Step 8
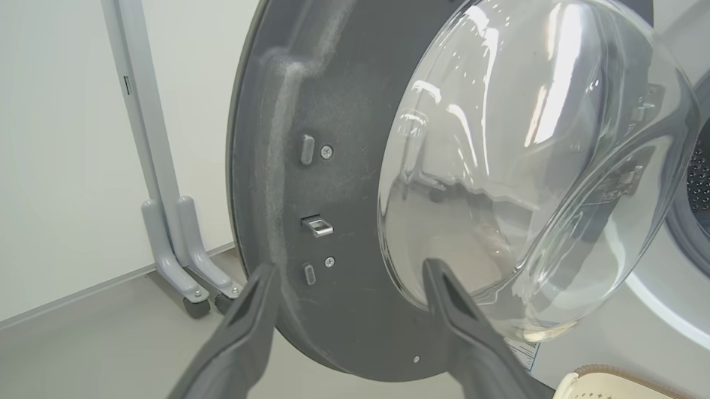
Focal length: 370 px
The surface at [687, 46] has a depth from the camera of 43.2 cm.
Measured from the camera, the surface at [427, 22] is 14.7 cm away.
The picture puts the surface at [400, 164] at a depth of 15.7 cm.
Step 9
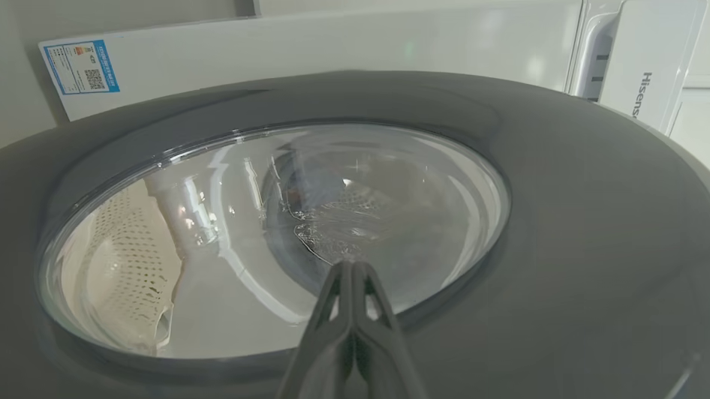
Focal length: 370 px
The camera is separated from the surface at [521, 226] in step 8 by 17.8 cm.
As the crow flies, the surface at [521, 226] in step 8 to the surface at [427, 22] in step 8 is 10.1 cm.
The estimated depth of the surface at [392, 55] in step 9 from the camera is 43.9 cm.
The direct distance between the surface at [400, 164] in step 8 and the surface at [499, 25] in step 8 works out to 6.9 cm.
